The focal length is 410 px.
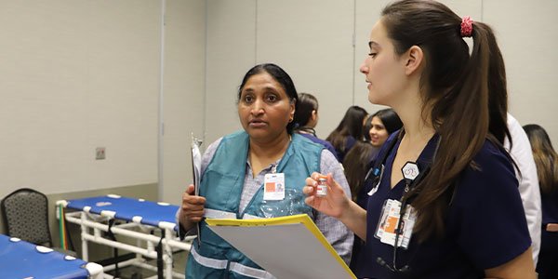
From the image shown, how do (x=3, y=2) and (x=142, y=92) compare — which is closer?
(x=3, y=2)

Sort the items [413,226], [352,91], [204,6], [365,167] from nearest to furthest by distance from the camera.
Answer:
[413,226] → [365,167] → [352,91] → [204,6]

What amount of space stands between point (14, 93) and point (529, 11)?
4398mm

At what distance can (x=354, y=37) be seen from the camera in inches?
169

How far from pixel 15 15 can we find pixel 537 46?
14.3 ft

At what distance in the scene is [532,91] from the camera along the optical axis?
355cm

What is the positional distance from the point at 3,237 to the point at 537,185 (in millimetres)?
2644

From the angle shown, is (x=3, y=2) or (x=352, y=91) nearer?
(x=3, y=2)

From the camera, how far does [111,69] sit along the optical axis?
163 inches

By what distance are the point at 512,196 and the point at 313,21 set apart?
158 inches

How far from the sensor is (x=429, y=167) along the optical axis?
2.84 feet

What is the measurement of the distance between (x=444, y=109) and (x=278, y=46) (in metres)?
4.05

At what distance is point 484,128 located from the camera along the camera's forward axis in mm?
825

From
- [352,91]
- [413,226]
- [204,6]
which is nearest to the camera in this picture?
[413,226]

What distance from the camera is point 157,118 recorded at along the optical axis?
464cm

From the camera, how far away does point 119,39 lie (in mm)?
4203

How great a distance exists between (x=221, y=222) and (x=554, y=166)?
259 centimetres

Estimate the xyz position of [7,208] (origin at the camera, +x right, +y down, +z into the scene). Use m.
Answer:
(-2.19, 0.56, 3.33)

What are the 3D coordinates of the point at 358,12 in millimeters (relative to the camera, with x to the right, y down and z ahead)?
(821, -1311, 4270)

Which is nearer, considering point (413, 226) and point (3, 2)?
point (413, 226)

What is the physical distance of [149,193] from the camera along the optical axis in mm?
4543

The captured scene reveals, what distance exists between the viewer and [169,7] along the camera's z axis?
4707 millimetres

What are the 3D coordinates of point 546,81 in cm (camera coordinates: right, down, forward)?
(226, -49, 349)
